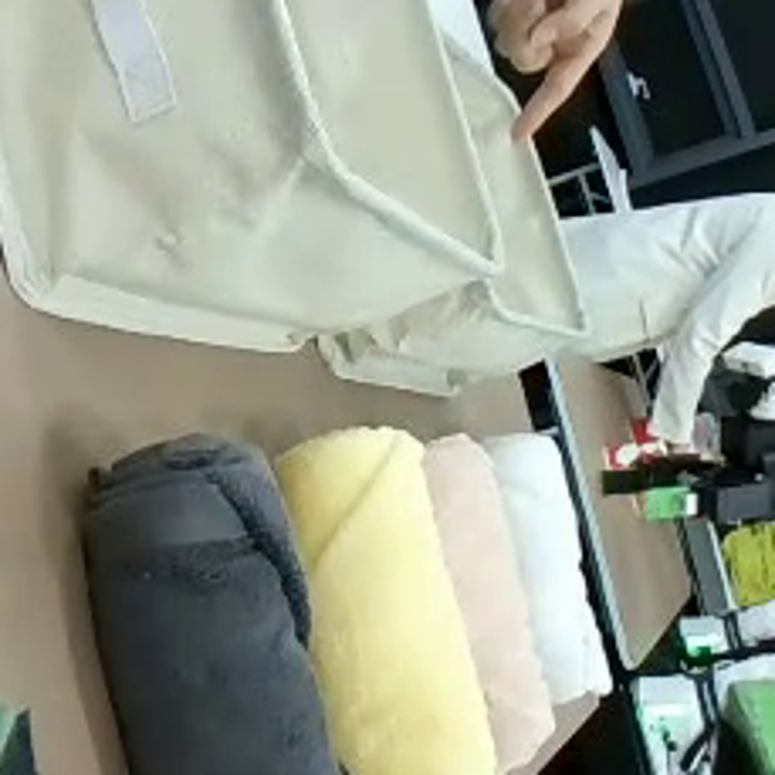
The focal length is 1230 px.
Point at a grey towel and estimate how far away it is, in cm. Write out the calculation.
Position in the image: (231, 702)
Edges: (124, 750), (321, 700)
Apparent size = sqrt((321 - 124)^2 + (750 - 700)^2) = 203 px
Real size: about 7.4 cm
Distance = focal length * real size / apparent size = 1230 * 7.4 / 203 = 44.8 cm
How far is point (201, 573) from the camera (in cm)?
42.1
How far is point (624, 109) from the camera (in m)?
4.592
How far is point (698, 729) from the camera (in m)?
2.142
